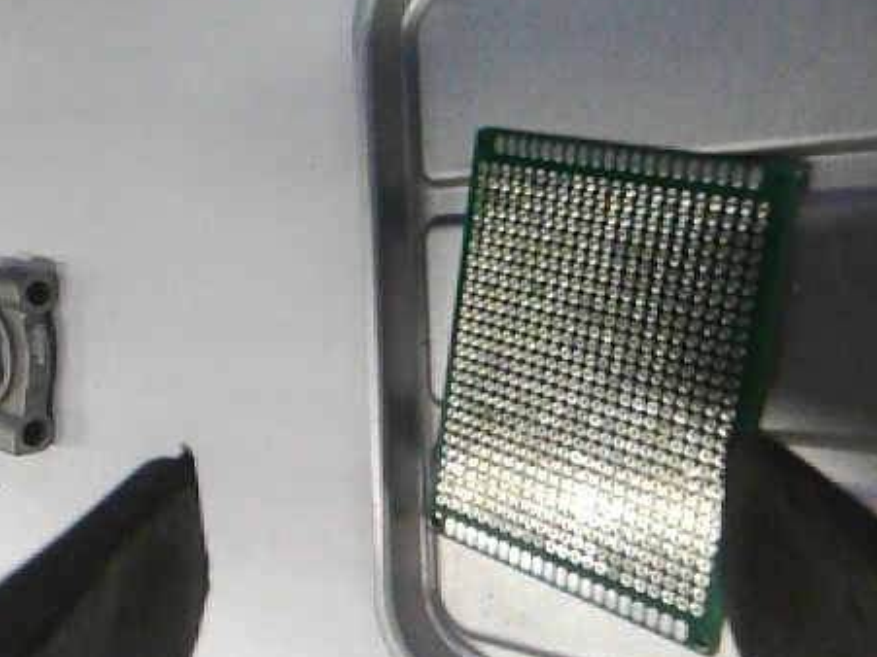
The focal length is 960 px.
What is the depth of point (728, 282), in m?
0.154
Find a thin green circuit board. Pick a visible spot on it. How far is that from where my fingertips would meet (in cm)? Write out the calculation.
Where the fingertips would meet: at (465, 520), depth ≈ 11.7 cm
Thin green circuit board: at (617, 290), depth ≈ 16.6 cm
Forward = object depth - fingertip depth = 16.6 - 11.7 = 4.9 cm
Right of the fingertips ≈ 2.8 cm
Down from the fingertips ≈ -2.6 cm
Total distance = √(forward² + right² + down²) = √(4.9² + 2.8² + (-2.6)²) = 6.2 cm
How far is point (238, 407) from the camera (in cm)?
23.3
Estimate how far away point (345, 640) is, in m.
0.213
